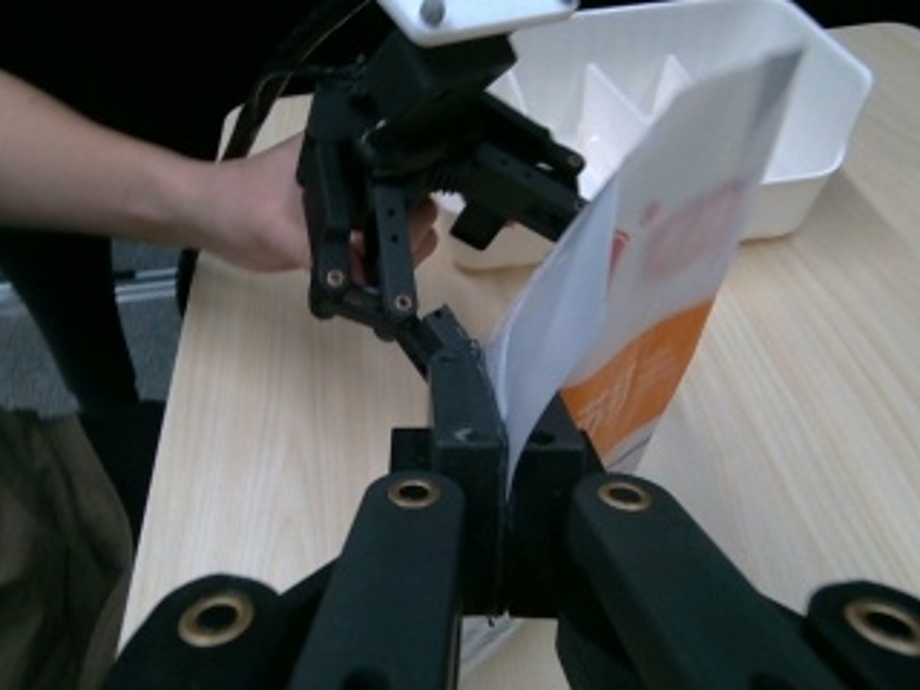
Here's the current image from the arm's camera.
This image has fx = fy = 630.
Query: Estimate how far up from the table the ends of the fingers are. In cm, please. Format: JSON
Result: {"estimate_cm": 16.9}
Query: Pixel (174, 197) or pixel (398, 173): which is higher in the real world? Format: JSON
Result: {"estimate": "pixel (398, 173)"}
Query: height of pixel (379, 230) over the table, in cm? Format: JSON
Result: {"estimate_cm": 12.6}
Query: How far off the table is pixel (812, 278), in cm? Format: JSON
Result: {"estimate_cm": 0.0}
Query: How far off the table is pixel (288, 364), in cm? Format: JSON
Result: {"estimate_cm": 0.0}
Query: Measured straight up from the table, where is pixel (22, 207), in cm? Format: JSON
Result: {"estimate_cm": 7.7}
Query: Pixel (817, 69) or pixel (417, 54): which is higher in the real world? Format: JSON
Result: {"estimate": "pixel (417, 54)"}
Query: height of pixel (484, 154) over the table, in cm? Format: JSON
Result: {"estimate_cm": 12.7}
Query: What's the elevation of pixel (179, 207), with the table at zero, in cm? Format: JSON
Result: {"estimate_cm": 8.9}
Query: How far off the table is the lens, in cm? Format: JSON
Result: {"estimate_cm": 26.0}
